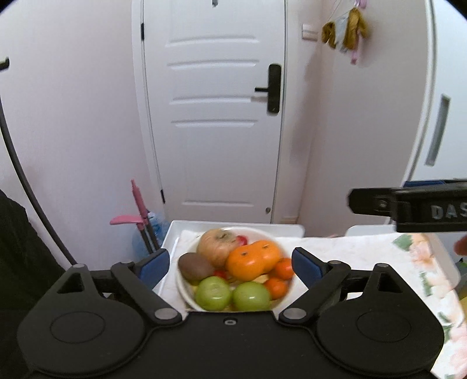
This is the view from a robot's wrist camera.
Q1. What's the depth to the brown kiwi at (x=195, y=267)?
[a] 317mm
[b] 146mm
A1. a

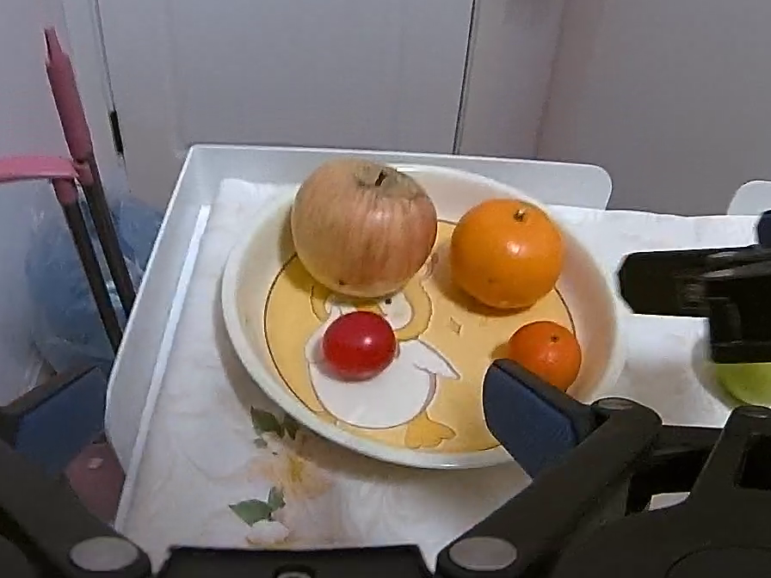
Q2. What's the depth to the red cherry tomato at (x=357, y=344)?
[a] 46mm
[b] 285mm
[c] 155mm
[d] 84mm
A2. b

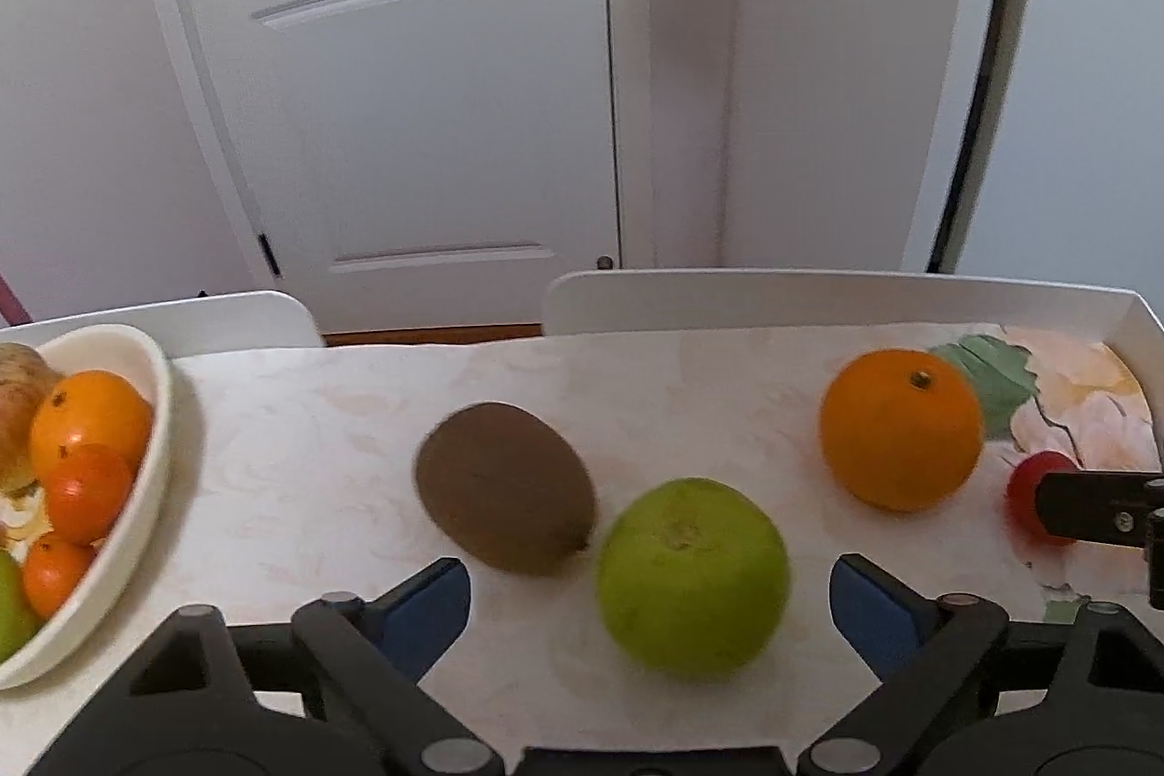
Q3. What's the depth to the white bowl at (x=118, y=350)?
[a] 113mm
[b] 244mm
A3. b

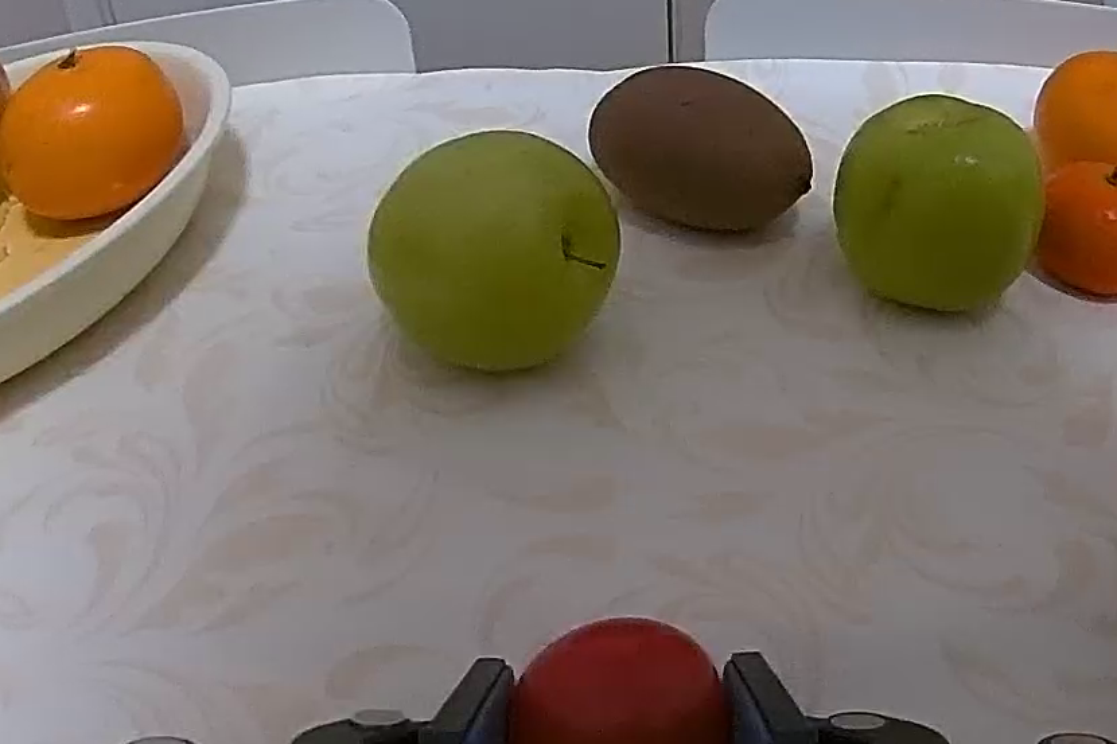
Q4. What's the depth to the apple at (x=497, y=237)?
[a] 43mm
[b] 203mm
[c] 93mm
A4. b

